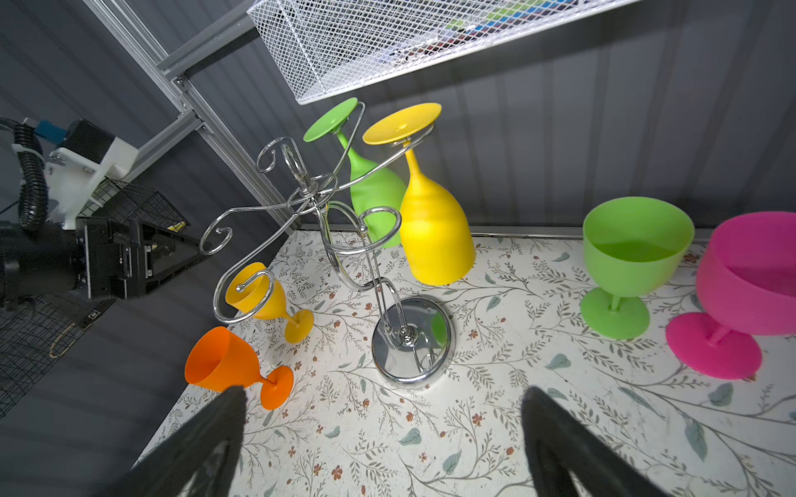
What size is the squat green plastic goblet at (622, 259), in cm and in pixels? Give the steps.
Actual size ~ 18.2 cm
Edge pixels: (589, 326), (654, 199)
Size in pixels = sqrt((654 - 589)**2 + (326 - 199)**2) = 143 px
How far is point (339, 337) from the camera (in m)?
0.555
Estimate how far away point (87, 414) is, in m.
0.544
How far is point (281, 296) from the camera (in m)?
0.539
